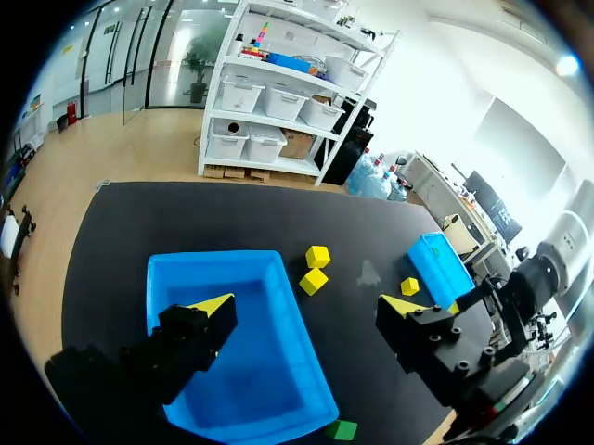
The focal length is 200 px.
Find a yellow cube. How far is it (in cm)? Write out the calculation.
Pixel: (314, 278)
Edges: (303, 289), (322, 272)
Size in pixels = √((322 − 303)² + (289 − 272)²) = 25 px
True size ≈ 4.1 cm
Depth = focal length × true size / size in pixels = 200 × 4.1 / 25 = 32.8 cm
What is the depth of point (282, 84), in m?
1.399
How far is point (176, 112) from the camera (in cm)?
193.9
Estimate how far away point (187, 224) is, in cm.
29.8
